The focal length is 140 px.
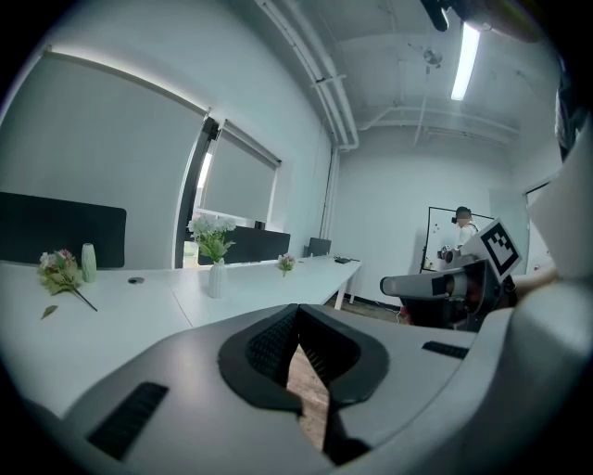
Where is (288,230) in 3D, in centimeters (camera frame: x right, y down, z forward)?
(-7.5, -7.0, 142.4)

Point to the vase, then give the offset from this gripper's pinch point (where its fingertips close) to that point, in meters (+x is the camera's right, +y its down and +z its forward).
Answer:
(215, 277), offset (-0.275, 0.081, 0.309)

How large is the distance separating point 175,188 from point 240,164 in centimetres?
55.6

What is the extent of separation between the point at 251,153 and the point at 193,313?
4.021ft

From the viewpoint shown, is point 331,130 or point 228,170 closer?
point 228,170

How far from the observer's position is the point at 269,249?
3.541ft

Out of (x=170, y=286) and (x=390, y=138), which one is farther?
(x=390, y=138)

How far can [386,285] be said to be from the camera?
149 millimetres

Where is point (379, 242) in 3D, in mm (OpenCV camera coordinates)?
(1392, 88, 2137)

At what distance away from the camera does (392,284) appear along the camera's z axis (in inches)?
5.63

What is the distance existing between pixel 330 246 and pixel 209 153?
206.1 cm

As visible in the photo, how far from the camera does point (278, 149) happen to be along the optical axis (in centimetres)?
121.2

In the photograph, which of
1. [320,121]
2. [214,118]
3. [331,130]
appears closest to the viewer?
[214,118]

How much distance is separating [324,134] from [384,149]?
1199mm

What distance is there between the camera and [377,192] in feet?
7.102

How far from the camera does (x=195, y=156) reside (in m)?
0.750

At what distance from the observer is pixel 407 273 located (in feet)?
6.269

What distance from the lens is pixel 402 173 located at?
1.967 metres
